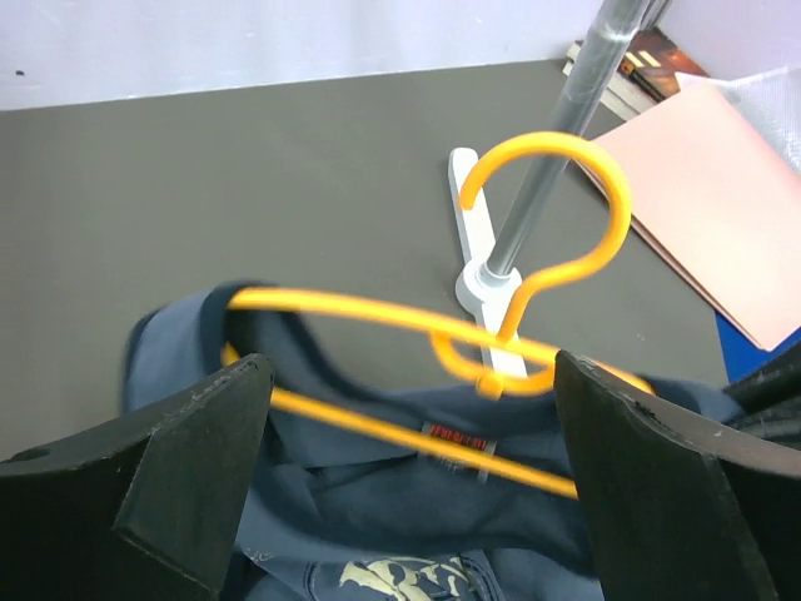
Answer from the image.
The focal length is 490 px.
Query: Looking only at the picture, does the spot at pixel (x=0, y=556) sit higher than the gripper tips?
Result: No.
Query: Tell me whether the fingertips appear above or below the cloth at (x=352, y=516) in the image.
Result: In the image, the fingertips are above the cloth at (x=352, y=516).
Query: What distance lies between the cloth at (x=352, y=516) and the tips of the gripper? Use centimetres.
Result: Around 17.1 centimeters to the cloth.
